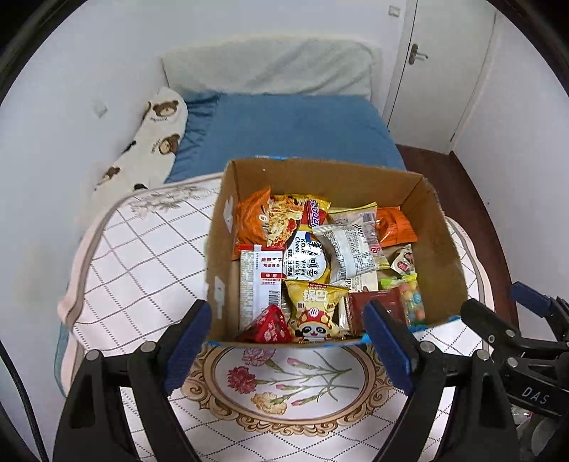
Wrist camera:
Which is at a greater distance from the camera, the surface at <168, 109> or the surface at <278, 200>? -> the surface at <168, 109>
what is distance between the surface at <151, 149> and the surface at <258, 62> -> 0.920 meters
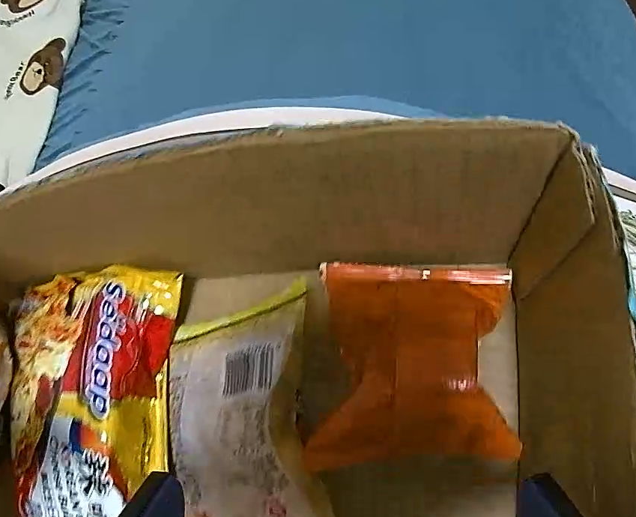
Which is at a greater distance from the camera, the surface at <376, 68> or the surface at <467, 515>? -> the surface at <376, 68>
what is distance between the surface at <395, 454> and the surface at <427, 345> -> 0.048 meters
